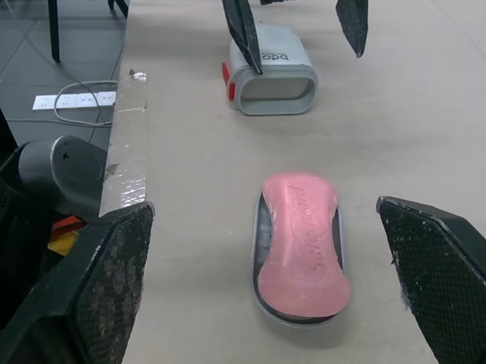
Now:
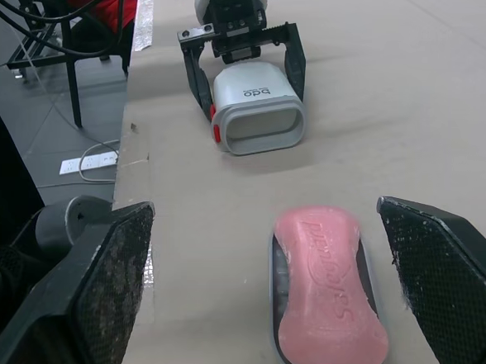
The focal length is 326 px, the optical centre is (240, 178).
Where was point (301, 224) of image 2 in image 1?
[288, 187]
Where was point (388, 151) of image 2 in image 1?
[373, 131]
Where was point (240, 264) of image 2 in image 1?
[229, 217]
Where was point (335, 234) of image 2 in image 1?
[318, 200]
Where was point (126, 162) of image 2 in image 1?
[123, 108]
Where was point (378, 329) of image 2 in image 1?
[343, 282]
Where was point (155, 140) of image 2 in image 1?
[153, 90]
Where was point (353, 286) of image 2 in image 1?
[327, 246]
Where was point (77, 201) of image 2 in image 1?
[62, 141]
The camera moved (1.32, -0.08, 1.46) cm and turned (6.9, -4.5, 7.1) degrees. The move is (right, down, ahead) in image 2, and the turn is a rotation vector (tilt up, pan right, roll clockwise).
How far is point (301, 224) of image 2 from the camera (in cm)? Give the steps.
In image 1: (288, 187)
Lens distortion: small
With the camera's turn undone = (288, 187) rotated by (-6.9, 4.5, -7.1) degrees = (318, 219)
Disparity in x = 318 - 301 = 17 px
Pixels from centre = 318 - 240 = 78 px
Depth = (focal length · move right - pixels from centre · move ahead) / disparity = (326 · 1.32 - 78 · 1.46) / 17 = (430.32 - 113.88) / 17 = 316.44 / 17 = 18.6 cm
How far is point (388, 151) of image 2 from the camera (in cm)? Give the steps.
In image 1: (373, 131)
Lens distortion: small
With the camera's turn undone = (373, 131) rotated by (-6.9, 4.5, -7.1) degrees = (397, 152)
Disparity in x = 397 - 388 = 9 px, too small to triangulate
Depth ≈ 24.9 cm
